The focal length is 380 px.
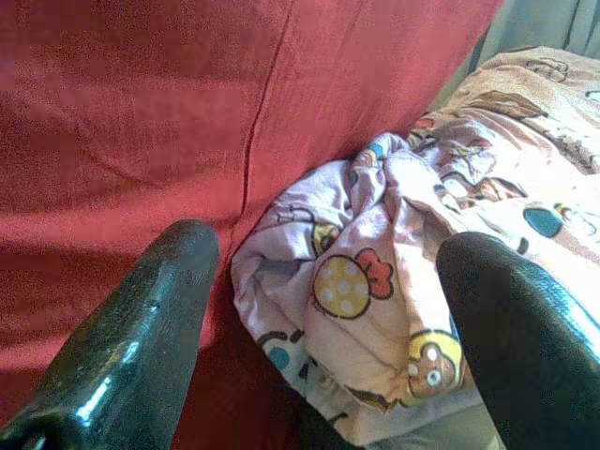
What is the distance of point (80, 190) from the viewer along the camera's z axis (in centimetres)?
18.5

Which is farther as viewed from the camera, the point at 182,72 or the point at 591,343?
the point at 182,72

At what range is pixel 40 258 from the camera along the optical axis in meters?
0.186

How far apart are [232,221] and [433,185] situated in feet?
1.171

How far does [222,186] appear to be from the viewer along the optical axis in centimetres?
29.2

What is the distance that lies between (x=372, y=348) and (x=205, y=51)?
307 millimetres

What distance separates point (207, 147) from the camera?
0.246m

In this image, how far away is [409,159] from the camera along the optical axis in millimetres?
633

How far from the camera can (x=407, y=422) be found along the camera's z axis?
0.374m

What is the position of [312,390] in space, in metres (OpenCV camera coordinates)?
(0.017, 0.203, 0.458)

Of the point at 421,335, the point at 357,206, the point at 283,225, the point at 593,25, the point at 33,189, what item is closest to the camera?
the point at 33,189

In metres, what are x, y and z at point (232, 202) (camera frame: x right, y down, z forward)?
(-0.057, -0.020, 0.320)

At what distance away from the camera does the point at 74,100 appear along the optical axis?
157mm

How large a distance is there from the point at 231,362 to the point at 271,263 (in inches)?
5.74

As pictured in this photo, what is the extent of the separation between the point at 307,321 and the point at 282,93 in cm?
23.7

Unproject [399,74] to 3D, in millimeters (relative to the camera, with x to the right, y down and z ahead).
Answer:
(133, -198, 492)

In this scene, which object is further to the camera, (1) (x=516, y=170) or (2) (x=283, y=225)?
(1) (x=516, y=170)

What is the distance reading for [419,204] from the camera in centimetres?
40.8

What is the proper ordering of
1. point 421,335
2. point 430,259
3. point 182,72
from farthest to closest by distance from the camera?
1. point 430,259
2. point 421,335
3. point 182,72

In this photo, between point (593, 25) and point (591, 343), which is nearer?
point (591, 343)

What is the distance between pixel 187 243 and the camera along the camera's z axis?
84 mm

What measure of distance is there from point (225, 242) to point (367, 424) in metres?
0.231

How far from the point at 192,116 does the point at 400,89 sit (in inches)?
16.15
